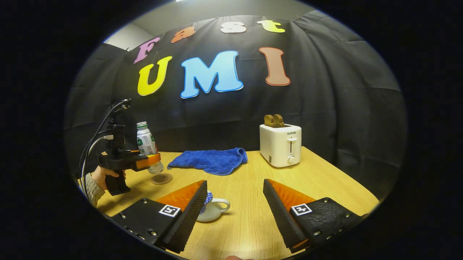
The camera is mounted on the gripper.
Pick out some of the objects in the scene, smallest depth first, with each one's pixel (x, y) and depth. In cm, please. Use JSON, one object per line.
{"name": "round brown coaster", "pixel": [160, 178], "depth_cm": 34.7}
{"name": "white toaster", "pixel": [281, 147], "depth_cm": 37.9}
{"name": "blue towel", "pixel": [215, 162], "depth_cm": 48.1}
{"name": "colorful letter sign", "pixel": [277, 76], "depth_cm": 57.9}
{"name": "colorful letter sign", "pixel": [223, 66], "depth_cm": 59.2}
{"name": "colorful letter sign", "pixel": [144, 89], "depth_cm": 62.3}

